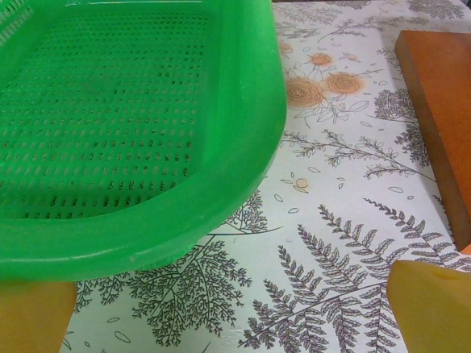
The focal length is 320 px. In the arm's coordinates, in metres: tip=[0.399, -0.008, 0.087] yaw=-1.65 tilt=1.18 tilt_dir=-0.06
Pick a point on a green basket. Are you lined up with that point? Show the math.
Green basket: at (125, 86)
Going straight down, the gripper lands at: (235, 338)
Error right in the image ≈ -0.087 m
Error up in the image ≈ 0.188 m
Image right, in the arm's axes = (cos(yaw), sin(yaw)) = (cos(-1.65), sin(-1.65)) = (-0.079, -0.997)
Image up, in the arm's axes = (-sin(yaw), cos(yaw)) = (0.997, -0.079)
Move = error right × image right + error up × image up = -0.087 × (-0.079, -0.997) + 0.188 × (0.997, -0.079) = (0.194, 0.072) m
Goal = tip + move = (0.399, -0.008) + (0.194, 0.072) = (0.593, 0.064) m
Distance to move = √(0.194² + 0.072²) = 0.207 m
Lined up (within 0.02 m)? 0.207 ≥ 0.02, so no
